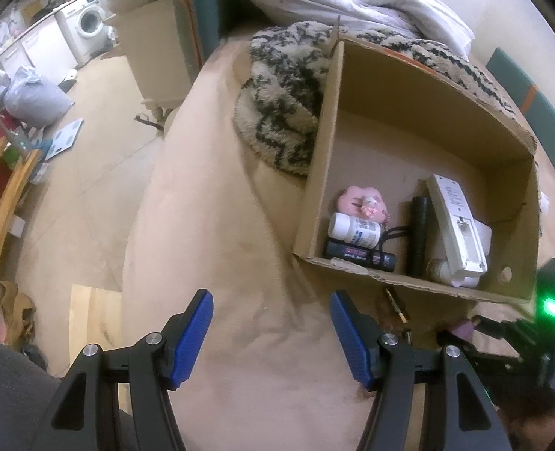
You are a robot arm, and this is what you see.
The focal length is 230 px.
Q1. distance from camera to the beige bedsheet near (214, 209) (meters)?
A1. 0.234 m

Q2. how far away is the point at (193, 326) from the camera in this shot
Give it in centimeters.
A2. 8.4 cm

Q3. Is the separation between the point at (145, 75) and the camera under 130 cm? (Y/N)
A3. Y

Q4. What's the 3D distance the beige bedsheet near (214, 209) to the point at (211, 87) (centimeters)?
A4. 23.5 cm

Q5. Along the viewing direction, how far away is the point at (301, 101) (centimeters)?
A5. 22.6 cm

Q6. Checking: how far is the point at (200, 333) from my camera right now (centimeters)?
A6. 9.0 cm

